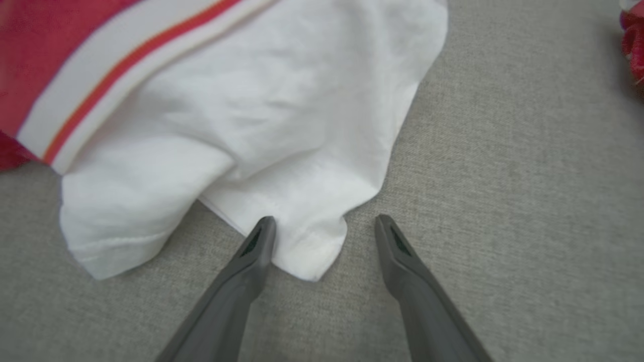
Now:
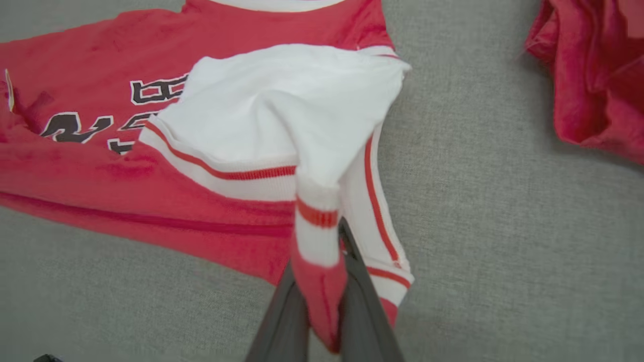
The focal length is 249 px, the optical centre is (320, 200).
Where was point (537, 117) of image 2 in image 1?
out of view
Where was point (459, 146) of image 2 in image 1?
[591, 170]
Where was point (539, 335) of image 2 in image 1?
out of view
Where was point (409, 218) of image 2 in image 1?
[555, 262]
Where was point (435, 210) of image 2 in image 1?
[585, 253]
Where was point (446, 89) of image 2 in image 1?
[557, 105]
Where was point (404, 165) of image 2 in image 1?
[534, 189]
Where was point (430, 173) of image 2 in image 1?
[568, 202]
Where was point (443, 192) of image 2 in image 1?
[588, 228]
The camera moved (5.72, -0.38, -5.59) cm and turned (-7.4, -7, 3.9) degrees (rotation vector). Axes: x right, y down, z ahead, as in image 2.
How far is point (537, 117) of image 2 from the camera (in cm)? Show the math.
In image 1: out of view, so can't triangulate
Depth by eye ≈ 14.8 cm
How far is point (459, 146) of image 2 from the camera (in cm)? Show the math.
In image 1: (591, 170)
Lens distortion: too large to triangulate
Depth by eye ≈ 14.9 cm
